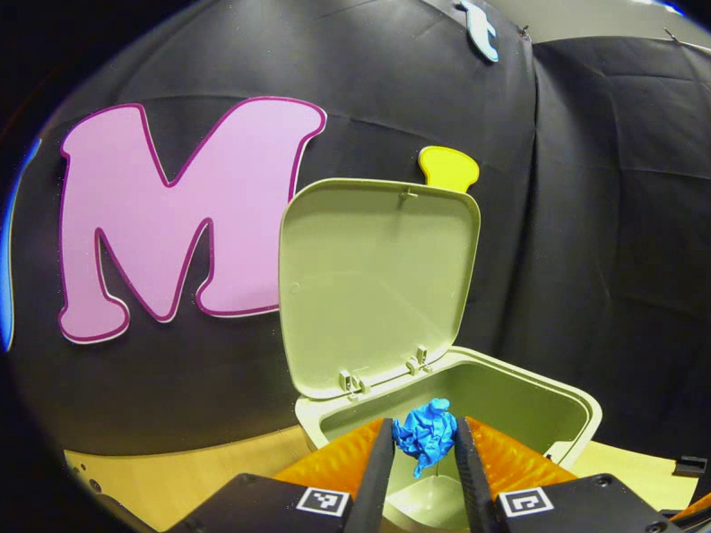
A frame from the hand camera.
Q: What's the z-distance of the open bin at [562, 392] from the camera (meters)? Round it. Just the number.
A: 0.18
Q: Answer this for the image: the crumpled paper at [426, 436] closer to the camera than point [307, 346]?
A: Yep.
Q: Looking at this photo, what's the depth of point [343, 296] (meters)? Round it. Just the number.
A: 0.22
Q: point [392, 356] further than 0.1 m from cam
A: Yep.
